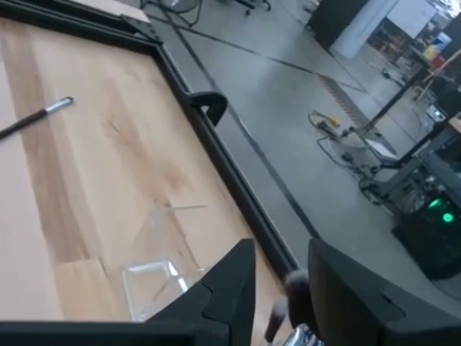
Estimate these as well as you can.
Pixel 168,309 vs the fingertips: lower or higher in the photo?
lower
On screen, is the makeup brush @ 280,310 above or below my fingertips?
below
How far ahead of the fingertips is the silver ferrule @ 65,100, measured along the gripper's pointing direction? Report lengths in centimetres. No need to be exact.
31
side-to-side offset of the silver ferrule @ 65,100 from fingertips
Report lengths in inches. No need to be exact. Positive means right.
-9
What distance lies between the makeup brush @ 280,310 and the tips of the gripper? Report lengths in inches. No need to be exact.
5
